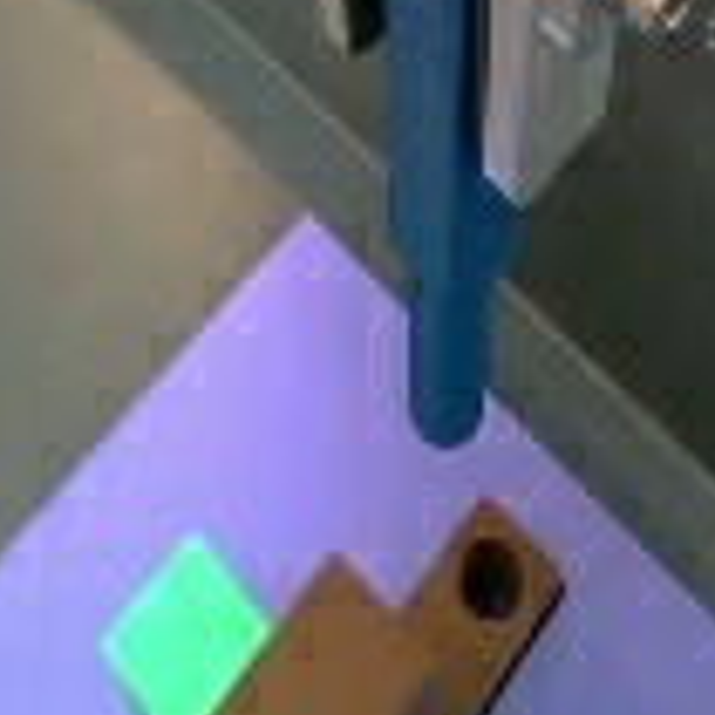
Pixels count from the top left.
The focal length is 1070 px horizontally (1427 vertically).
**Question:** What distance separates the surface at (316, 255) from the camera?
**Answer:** 367 mm

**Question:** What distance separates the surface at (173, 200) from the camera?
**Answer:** 446 mm

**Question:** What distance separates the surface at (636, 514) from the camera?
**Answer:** 383 mm

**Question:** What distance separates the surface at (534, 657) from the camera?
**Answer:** 309 mm

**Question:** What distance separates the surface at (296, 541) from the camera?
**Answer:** 326 mm

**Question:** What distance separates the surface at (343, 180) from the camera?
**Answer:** 446 mm

